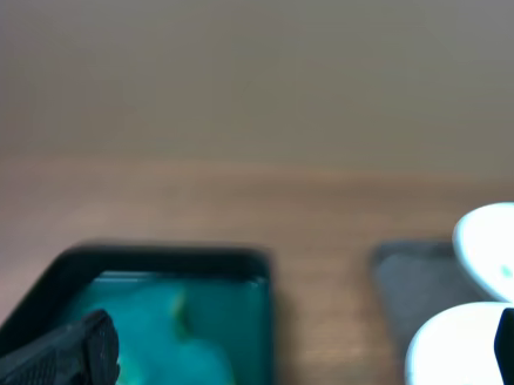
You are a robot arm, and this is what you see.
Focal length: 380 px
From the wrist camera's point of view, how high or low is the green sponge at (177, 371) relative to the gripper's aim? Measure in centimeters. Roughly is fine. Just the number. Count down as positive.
+15
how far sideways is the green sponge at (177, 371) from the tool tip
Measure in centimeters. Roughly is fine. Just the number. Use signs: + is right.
-9
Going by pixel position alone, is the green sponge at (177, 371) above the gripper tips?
no
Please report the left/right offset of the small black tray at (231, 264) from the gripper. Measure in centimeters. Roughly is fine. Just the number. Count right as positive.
-7
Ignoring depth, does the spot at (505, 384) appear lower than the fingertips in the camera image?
yes
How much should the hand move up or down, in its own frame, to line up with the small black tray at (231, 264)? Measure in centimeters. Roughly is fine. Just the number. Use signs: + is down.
+14
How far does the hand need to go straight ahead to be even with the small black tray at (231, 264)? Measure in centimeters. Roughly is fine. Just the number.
22
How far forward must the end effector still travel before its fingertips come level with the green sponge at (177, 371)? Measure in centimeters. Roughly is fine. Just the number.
11
